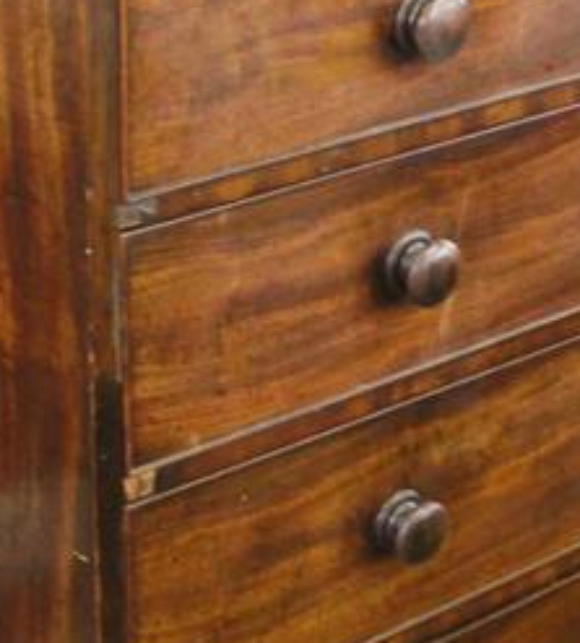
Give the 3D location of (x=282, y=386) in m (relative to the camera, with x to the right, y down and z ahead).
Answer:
(-0.01, 0.05, 1.82)

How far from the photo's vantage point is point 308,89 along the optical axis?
1738 mm

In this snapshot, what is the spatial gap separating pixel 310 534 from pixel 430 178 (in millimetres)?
321

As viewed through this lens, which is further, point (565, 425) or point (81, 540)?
point (565, 425)

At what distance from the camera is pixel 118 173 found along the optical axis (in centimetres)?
164

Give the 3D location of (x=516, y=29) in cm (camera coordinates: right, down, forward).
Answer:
(19, -24, 188)

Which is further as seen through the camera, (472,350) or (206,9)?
(472,350)

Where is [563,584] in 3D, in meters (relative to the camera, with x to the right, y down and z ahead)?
(0.27, 0.26, 2.19)

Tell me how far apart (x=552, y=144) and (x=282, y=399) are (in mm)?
348

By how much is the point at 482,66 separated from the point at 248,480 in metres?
0.39

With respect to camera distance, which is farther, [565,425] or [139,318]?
[565,425]

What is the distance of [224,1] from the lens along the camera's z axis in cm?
165

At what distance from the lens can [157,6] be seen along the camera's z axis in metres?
1.61

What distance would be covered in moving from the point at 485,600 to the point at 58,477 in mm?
519

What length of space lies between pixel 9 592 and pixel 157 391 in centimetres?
27

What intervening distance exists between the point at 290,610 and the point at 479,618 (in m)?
0.27

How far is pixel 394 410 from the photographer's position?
1.93 metres

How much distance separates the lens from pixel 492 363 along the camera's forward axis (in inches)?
78.7

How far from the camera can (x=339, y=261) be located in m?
1.83

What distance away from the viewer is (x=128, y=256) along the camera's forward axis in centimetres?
167

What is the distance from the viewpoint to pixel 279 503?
6.14ft
